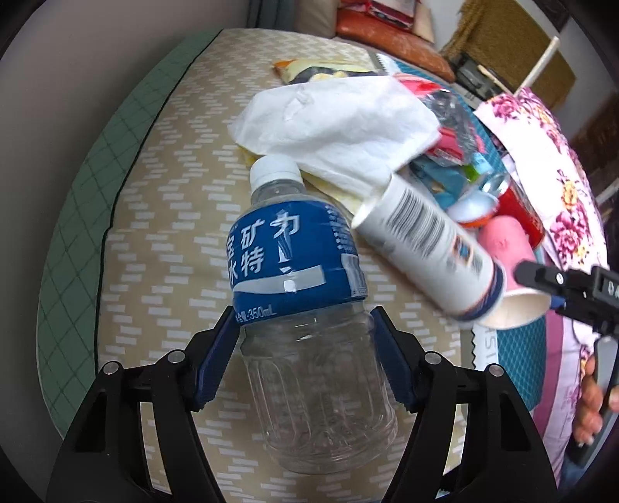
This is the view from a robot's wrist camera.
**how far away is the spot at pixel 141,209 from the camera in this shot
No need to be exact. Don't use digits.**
Fourteen centimetres.

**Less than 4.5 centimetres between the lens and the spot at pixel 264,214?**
No.

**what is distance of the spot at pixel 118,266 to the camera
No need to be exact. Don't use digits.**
Thirteen centimetres.

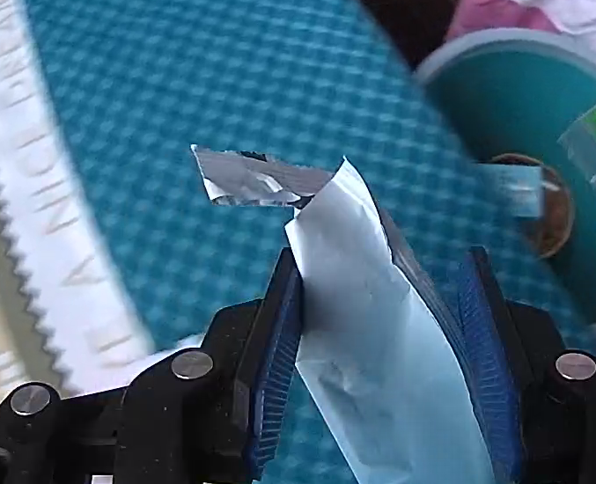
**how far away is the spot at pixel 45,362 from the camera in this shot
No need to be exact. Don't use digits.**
Twenty-two centimetres.

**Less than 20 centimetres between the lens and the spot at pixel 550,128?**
No.

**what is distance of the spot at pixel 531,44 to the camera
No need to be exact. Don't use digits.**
Thirty-seven centimetres.

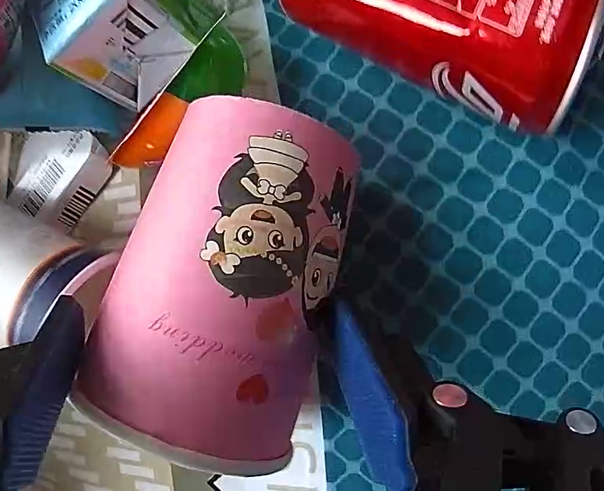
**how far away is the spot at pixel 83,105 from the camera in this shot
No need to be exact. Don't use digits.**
Sixteen centimetres.

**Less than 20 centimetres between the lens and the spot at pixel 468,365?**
Yes.

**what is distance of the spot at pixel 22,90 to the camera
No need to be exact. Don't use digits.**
Fourteen centimetres.

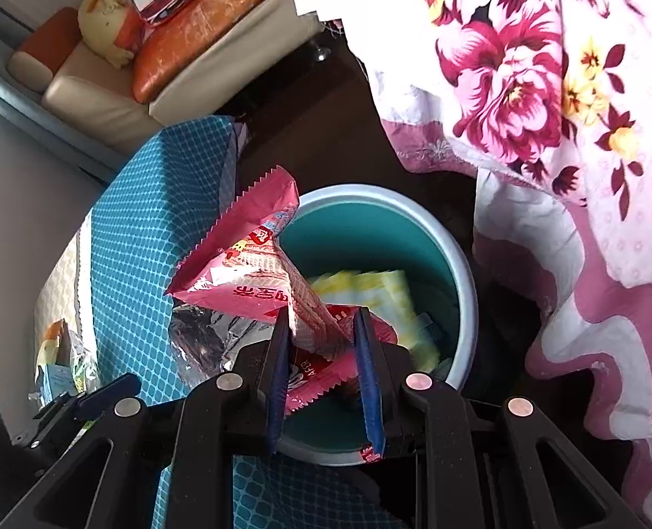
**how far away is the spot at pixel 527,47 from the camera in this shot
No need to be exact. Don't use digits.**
Fourteen centimetres.

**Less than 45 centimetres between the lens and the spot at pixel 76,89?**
No.

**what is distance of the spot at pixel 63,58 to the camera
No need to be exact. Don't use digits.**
Seventy-four centimetres.

